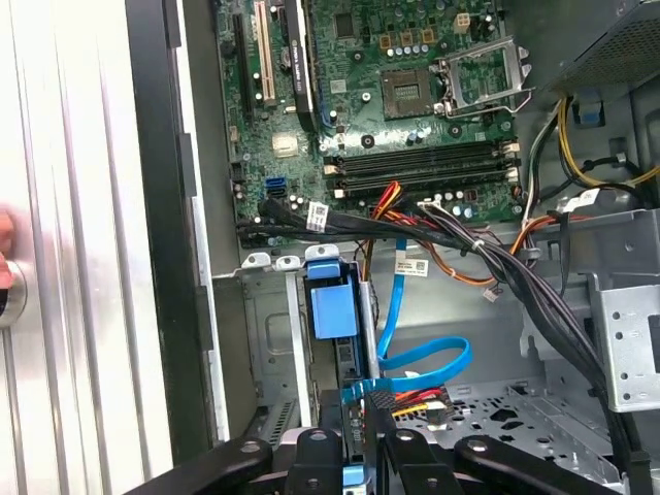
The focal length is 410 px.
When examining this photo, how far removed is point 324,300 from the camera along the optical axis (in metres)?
0.210

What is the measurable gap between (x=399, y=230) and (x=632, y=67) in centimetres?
20.4

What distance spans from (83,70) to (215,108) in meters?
0.157

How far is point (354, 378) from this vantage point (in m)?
0.214

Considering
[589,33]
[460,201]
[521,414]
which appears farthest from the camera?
[460,201]

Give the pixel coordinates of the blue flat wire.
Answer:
(423, 352)

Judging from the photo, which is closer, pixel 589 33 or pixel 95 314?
pixel 589 33

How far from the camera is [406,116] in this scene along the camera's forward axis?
34.9cm

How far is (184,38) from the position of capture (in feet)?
0.675

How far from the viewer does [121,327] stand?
1.233 feet

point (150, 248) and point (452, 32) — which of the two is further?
point (452, 32)

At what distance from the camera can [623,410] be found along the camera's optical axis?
0.654 ft

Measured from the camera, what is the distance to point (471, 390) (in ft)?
1.173

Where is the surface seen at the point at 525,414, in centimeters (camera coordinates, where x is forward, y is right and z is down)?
(30.7, 15.0, 12.3)

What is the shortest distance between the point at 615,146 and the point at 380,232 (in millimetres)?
239

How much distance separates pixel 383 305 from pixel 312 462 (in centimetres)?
26.9

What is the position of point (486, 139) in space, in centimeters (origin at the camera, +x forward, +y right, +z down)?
(34.7, 13.5, -9.6)

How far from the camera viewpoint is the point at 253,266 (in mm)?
211
